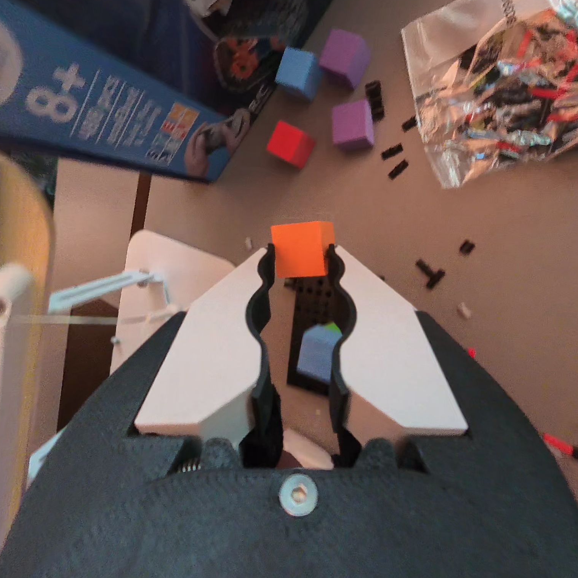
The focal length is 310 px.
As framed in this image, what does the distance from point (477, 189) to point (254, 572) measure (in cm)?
23.7

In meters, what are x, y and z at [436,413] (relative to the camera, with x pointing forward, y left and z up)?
(0.064, -0.032, -0.026)

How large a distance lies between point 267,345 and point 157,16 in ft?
0.81

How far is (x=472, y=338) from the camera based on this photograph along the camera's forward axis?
217 millimetres

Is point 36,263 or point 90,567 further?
point 36,263

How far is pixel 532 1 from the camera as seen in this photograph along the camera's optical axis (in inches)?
6.72

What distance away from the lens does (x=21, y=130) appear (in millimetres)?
158

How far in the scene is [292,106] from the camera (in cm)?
26.0

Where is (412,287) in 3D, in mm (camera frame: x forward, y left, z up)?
(231, -96, 2)

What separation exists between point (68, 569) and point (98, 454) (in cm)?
1.9

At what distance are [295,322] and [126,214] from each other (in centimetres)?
25.7

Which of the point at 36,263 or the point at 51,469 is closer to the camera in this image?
the point at 51,469

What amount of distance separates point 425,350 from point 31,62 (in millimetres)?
200

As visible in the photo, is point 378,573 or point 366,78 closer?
point 378,573

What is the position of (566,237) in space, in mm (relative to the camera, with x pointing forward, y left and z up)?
(185, -176, 33)

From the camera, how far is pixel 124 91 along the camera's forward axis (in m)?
0.18

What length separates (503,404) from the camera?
65 mm

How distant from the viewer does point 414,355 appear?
0.256 ft

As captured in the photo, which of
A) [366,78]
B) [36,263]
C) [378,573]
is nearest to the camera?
[378,573]

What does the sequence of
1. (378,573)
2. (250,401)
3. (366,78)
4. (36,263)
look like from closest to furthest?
(378,573) → (250,401) → (36,263) → (366,78)

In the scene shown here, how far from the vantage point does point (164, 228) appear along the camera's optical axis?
1.129 feet

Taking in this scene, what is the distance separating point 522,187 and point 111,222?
41.6 centimetres

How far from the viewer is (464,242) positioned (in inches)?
8.33
